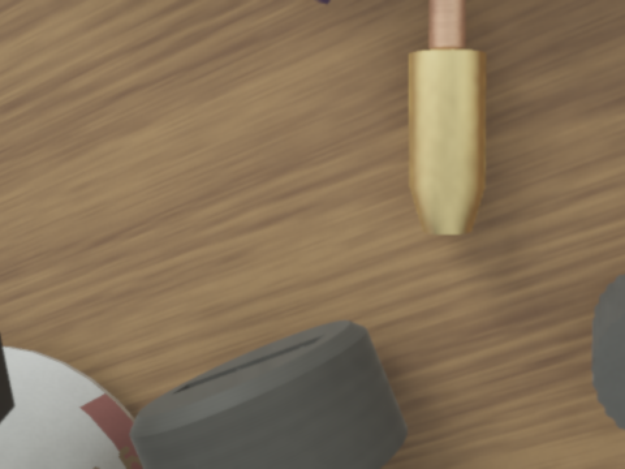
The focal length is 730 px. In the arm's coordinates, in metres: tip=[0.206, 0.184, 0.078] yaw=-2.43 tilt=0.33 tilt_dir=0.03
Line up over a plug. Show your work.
Plug: pixel (447, 124)
Where the gripper would land: (444, 313)
Offset right in the image ~ 0.003 m
Offset up in the image ~ 0.032 m
Image right, in the arm's axes = (cos(yaw), sin(yaw)) = (cos(-2.43), sin(-2.43)) = (-0.757, -0.653)
Image up, in the arm's axes = (-sin(yaw), cos(yaw)) = (0.653, -0.757)
Move = offset right * image right + offset up * image up = 0.003 * (-0.757, -0.653) + 0.032 * (0.653, -0.757) = (0.019, -0.026) m
Goal = tip + move = (0.206, 0.184) + (0.019, -0.026) = (0.225, 0.158) m
Length of the move = sqrt(0.019**2 + (-0.026)**2) = 0.032 m
Already lined up (within 0.02 m)? 0.032 >= 0.02, so no
